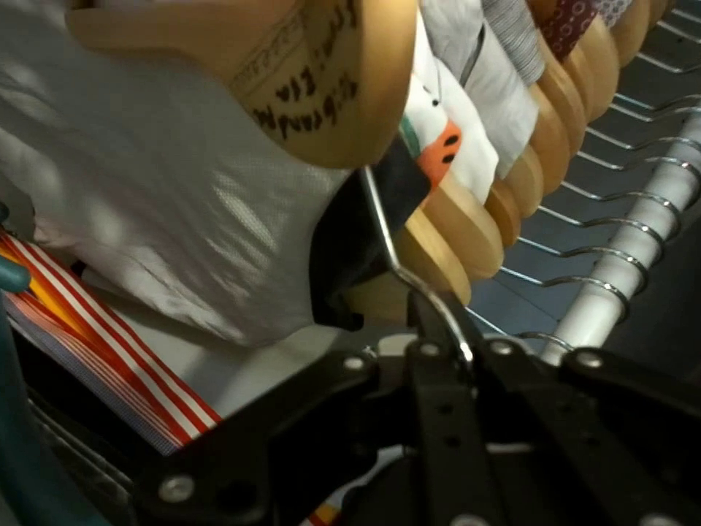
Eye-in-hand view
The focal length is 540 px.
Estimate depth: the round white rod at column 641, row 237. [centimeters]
28.9 cm

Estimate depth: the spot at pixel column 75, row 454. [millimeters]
270 mm

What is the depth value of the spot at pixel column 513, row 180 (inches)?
11.0 in

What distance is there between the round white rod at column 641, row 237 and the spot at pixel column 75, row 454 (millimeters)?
316 mm

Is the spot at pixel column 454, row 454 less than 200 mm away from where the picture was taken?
yes

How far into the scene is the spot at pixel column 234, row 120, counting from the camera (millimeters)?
242 mm

